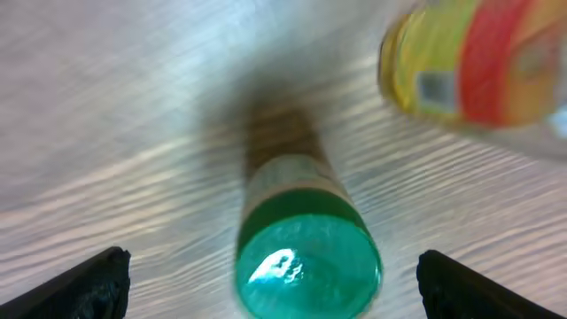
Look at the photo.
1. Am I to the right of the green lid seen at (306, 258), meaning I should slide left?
nope
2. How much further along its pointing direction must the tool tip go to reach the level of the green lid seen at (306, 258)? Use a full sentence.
The approach-axis offset between the TCP and the green lid seen at (306, 258) is 0.019m.
